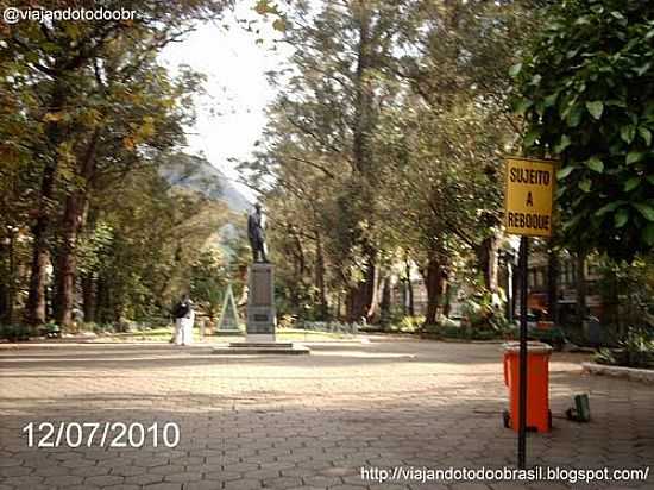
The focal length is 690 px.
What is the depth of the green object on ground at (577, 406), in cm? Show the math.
Opposite edges: (578, 393), (578, 422)
Physical size: about 29.9 cm
Apparent size = 422 - 393 = 29 px
Distance = focal length * physical size / apparent size = 690 * 29.9 / 29 = 711.4 cm
